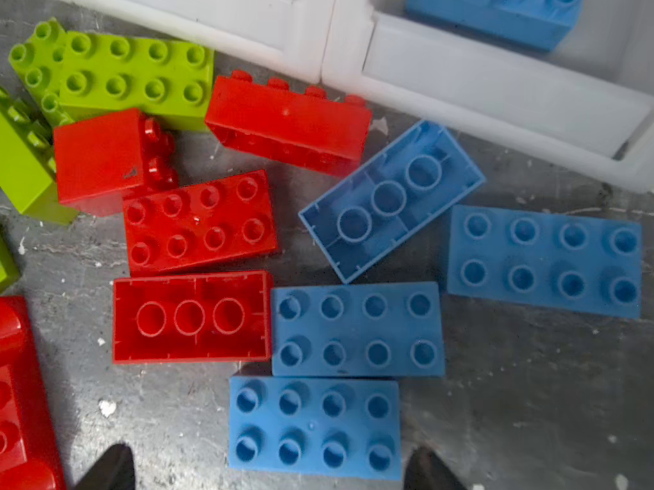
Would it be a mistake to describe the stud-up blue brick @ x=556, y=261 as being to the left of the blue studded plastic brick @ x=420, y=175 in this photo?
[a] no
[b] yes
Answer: [b]
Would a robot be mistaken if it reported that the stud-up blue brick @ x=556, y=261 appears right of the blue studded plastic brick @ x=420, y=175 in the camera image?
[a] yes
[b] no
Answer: [b]
